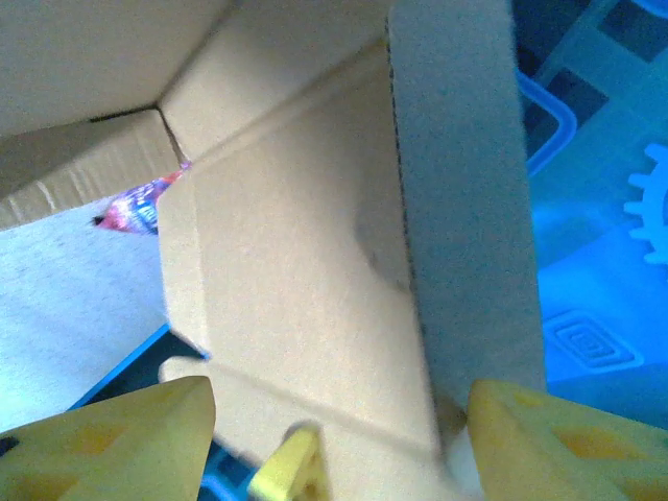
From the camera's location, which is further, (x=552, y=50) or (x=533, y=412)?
(x=552, y=50)

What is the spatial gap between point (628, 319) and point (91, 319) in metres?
0.703

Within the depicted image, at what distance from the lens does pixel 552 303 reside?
0.611 meters

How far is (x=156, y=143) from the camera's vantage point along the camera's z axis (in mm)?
299

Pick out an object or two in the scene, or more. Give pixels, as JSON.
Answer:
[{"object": "paper box", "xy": [293, 262]}]

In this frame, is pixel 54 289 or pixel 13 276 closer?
pixel 13 276

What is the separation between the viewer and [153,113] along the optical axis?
0.293 meters

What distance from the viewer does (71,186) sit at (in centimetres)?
27.1

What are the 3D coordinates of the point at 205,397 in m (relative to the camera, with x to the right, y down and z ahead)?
(-0.028, 0.032, 0.088)

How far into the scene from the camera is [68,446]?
0.211 ft

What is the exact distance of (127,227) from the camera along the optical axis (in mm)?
401

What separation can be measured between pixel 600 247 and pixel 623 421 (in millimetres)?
502

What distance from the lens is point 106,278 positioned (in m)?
0.480

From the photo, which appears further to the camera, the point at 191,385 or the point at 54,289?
the point at 54,289

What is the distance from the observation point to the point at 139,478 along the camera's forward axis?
0.203ft

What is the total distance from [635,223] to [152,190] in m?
0.506

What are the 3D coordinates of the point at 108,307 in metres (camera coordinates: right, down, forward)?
(-0.298, 0.076, 0.533)
